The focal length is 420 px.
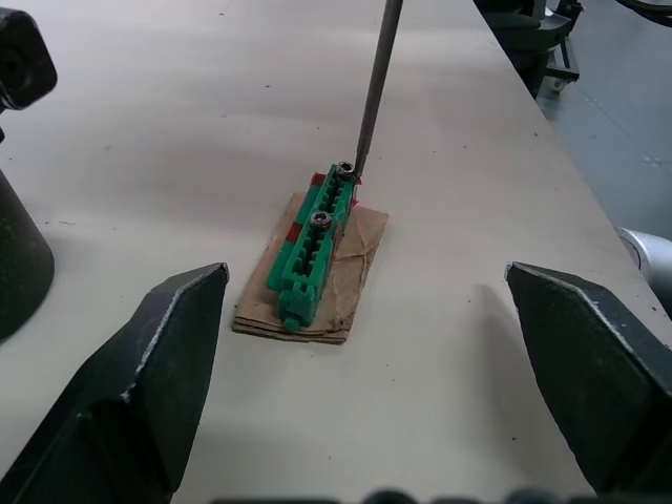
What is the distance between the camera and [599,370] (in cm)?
6.7

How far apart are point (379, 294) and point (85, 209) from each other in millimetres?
89

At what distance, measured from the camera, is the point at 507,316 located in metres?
0.106

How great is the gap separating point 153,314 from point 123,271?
0.045 m

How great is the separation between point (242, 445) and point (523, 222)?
0.105 metres

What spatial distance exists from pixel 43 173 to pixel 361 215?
10.2 cm

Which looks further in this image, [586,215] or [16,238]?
[586,215]

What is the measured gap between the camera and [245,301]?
0.099 m

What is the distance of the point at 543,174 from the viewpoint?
0.152m

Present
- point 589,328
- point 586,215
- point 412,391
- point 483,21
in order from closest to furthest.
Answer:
point 589,328
point 412,391
point 586,215
point 483,21

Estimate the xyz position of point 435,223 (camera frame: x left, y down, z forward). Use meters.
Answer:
(-0.031, -0.008, 0.129)

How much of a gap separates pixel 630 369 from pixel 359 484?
0.050m

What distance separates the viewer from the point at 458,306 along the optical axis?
10.8cm

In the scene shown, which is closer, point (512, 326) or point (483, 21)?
point (512, 326)

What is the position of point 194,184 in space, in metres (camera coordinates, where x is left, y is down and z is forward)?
(0.045, -0.021, 0.133)

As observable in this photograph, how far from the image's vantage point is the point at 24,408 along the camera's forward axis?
0.268 ft

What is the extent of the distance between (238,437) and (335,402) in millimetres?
21

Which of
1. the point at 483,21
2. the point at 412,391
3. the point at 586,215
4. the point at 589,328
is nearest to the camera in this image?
the point at 589,328

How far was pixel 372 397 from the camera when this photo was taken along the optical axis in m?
0.089

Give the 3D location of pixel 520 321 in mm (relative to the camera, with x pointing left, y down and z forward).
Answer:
(-44, 17, 98)

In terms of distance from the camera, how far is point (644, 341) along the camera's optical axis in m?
0.064

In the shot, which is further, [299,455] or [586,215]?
[586,215]

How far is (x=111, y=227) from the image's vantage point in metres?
0.117
